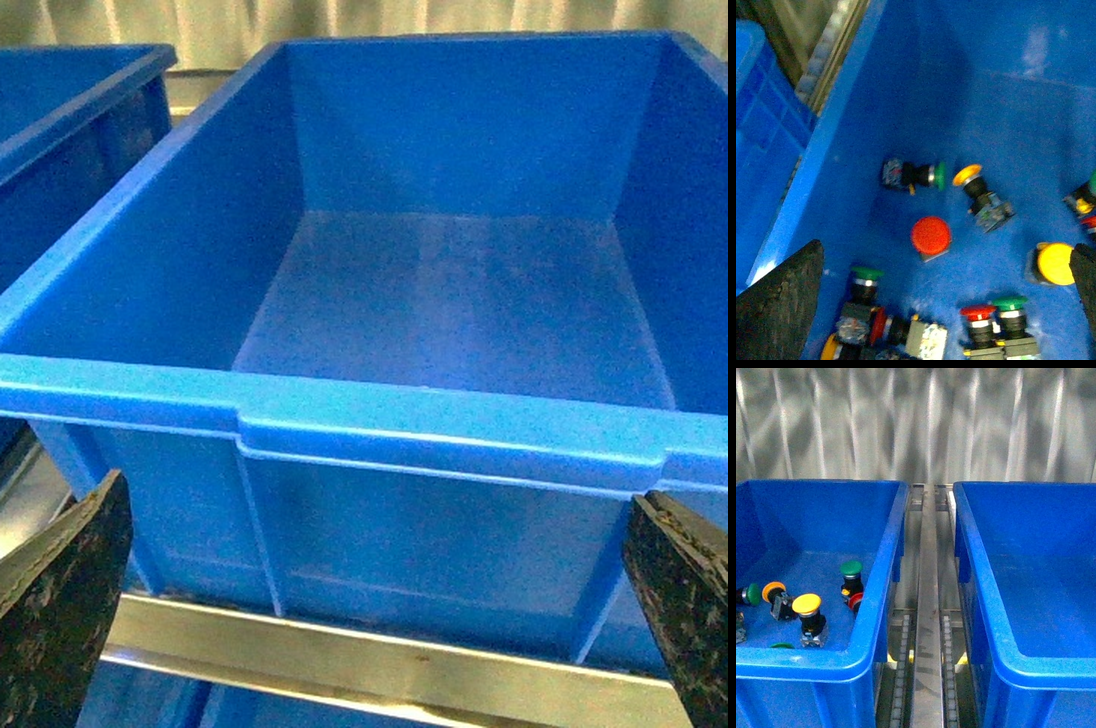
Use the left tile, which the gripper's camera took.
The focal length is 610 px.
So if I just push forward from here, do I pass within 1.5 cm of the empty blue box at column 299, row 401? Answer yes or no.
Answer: no
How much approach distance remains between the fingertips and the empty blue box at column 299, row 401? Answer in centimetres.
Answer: 6.9 cm
